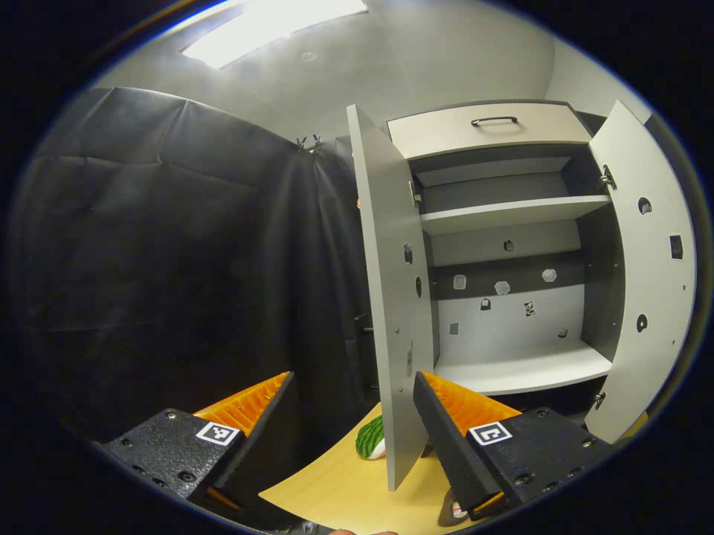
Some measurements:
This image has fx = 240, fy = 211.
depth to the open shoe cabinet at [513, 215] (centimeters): 43.4
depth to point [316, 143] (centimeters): 104.5
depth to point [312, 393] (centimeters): 68.9
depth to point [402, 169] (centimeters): 42.9
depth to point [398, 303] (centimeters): 29.6
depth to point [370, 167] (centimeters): 28.0
